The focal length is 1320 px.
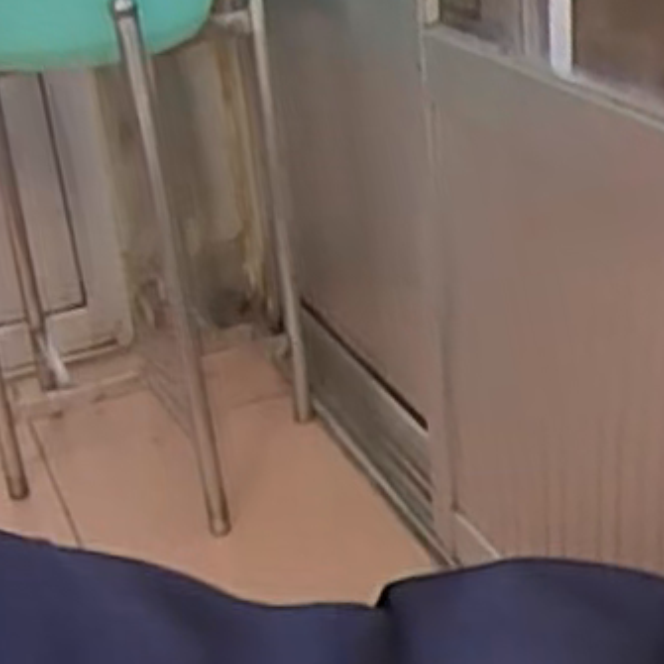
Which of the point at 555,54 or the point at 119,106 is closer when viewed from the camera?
the point at 555,54

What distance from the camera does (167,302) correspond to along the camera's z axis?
6.411 ft

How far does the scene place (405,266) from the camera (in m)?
1.759

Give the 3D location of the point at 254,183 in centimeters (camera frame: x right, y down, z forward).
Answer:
(-10.9, -21.0, 186.6)

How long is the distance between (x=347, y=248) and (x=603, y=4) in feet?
3.036

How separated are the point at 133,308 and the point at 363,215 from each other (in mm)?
415

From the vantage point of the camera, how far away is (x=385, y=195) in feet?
5.586

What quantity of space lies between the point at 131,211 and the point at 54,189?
0.389 ft

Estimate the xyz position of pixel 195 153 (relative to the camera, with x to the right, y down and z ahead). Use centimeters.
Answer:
(-19.4, -25.3, 187.6)

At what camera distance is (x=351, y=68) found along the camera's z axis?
157.8 centimetres

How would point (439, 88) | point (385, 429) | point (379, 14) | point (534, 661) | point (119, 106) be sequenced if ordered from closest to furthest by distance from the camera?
point (534, 661), point (439, 88), point (379, 14), point (385, 429), point (119, 106)

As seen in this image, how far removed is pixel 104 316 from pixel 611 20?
1.188 meters

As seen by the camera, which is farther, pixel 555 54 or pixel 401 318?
pixel 401 318

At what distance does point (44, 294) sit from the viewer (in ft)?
6.279

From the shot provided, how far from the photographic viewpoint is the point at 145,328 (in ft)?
6.437

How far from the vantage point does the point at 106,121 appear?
6.187 ft

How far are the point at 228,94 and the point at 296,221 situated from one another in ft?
0.663

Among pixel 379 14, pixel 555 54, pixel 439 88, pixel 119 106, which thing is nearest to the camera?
pixel 555 54

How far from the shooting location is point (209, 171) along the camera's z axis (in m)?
1.889

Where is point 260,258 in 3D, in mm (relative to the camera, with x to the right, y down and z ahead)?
(-105, -108, 1935)

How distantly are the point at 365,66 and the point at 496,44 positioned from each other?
51.5cm

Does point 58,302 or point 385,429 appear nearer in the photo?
point 385,429

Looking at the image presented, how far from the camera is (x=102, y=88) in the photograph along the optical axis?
6.127 ft
